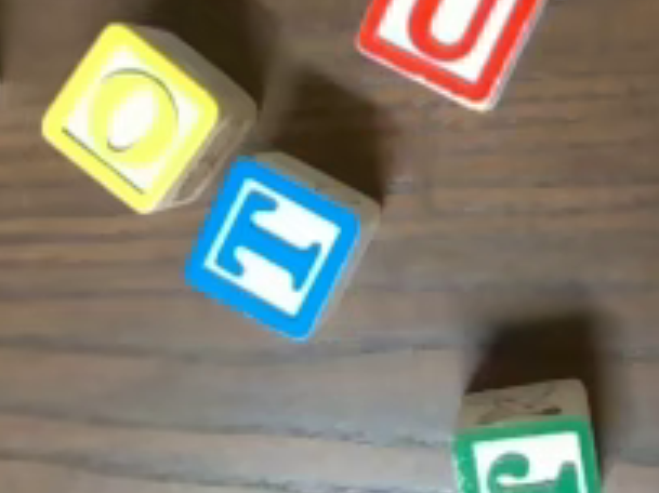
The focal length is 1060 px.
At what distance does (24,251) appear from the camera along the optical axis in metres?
0.270

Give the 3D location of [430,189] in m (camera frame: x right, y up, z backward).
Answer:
(0.024, 0.013, -0.247)

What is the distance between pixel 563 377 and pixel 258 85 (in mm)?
100

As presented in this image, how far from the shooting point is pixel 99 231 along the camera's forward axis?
0.871 ft

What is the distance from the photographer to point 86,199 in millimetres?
265

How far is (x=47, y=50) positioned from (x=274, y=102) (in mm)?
56

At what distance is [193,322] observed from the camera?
26.4 cm

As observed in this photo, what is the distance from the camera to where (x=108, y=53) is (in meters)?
0.228

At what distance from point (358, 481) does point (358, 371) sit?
28 millimetres

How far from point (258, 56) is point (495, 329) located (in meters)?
0.085

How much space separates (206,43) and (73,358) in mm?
85

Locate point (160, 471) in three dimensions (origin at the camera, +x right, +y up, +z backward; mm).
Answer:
(-42, -57, -270)

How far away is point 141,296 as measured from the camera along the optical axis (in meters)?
0.266

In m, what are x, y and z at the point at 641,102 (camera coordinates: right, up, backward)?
(0.071, 0.033, -0.234)

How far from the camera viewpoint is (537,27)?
23.7 cm

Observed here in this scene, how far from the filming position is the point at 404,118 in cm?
24.6

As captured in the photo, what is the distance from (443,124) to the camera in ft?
0.802

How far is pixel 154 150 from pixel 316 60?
0.151ft
